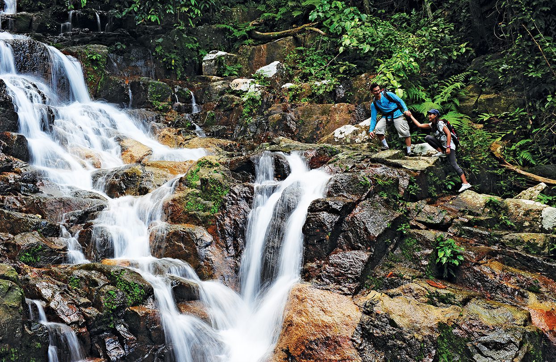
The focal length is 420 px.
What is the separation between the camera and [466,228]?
6.77 m

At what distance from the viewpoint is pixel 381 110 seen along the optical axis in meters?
9.27

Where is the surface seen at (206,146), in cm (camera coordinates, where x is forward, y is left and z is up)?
(1141, 196, 94)

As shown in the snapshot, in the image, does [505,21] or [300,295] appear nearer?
[300,295]

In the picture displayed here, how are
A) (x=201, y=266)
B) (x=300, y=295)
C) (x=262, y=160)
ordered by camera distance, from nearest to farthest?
(x=300, y=295), (x=201, y=266), (x=262, y=160)

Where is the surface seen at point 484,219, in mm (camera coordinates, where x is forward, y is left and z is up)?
(7020, -3493, -645)

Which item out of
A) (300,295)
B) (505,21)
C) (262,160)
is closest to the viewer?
(300,295)

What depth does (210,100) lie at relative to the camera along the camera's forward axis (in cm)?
1403

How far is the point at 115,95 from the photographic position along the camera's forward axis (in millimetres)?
13602

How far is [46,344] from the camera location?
4812 mm

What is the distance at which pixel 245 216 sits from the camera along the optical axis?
771 centimetres

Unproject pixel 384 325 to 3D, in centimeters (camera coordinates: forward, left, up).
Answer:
(526, -135, -183)

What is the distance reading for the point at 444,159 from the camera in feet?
28.6

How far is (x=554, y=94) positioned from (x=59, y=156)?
11373mm

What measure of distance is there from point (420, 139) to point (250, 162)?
4152 mm

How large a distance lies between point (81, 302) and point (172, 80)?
11.4 m

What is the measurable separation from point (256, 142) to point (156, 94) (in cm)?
428

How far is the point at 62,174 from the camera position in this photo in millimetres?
9211

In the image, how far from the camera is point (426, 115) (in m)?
10.1

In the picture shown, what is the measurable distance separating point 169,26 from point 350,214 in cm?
1289

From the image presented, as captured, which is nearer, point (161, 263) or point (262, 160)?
point (161, 263)

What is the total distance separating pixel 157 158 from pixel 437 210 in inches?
276

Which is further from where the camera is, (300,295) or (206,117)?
(206,117)
